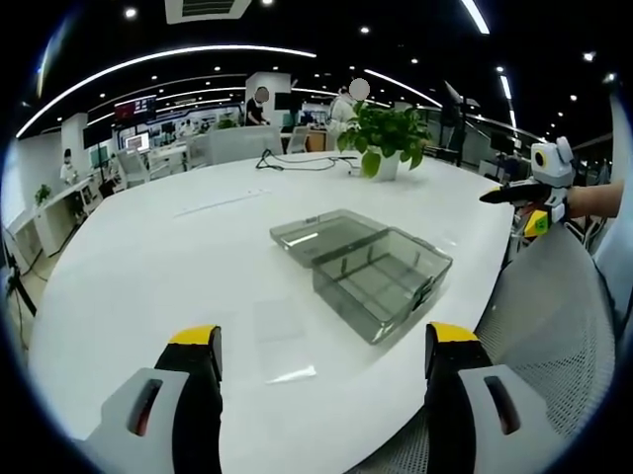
Looking at the surface at (x=313, y=59) and the surface at (x=246, y=347), the one further back is the surface at (x=313, y=59).
Along the optical axis, the surface at (x=307, y=110) is offset behind the surface at (x=418, y=344) by 4.59 metres.
When the surface at (x=286, y=364) and the surface at (x=385, y=84) are compared by camera distance, the farther is the surface at (x=385, y=84).
The z-distance from the camera to the surface at (x=453, y=118) is 1.56 metres.
